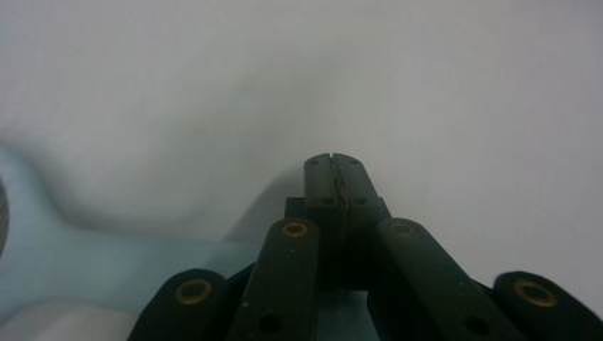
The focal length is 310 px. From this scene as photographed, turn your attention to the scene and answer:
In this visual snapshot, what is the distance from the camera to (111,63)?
0.420 ft

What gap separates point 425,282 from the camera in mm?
56

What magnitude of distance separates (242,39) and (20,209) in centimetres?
10.1

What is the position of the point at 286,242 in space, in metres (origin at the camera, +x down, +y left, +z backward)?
(0.016, 0.003, -0.067)

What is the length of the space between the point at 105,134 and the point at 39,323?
66 millimetres

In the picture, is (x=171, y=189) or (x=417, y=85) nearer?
(x=171, y=189)

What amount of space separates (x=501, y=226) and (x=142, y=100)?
15.1 centimetres

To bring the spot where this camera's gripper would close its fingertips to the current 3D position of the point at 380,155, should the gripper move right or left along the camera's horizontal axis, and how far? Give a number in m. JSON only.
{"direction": "right", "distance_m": 0.022}

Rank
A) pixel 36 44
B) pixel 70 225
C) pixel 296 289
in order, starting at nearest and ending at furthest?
1. pixel 296 289
2. pixel 70 225
3. pixel 36 44

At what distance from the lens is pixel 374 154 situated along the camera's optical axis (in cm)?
12.5

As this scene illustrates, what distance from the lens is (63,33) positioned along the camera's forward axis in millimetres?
130

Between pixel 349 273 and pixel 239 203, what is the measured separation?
52 millimetres

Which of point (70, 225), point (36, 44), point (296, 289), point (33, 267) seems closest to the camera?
point (296, 289)

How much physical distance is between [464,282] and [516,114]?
0.365 feet

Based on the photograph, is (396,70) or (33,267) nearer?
(33,267)

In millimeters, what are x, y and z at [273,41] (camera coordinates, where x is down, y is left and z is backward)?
(-57, 12, -136)

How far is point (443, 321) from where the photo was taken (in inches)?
1.89

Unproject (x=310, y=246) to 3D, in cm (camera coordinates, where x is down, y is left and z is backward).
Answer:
(1.6, -0.2, -6.6)

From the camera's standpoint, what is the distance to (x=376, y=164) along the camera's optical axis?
0.405 feet

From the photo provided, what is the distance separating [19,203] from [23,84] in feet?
0.189

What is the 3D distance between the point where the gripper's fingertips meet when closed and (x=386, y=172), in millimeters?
27

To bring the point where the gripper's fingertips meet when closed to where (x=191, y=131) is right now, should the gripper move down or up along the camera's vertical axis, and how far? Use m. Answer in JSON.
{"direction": "up", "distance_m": 0.023}

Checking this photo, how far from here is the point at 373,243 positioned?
2.85 inches

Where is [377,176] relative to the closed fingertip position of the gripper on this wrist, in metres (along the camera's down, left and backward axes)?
(-0.005, -0.020, -0.008)

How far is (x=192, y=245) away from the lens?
102 millimetres

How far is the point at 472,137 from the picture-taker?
13.0 cm
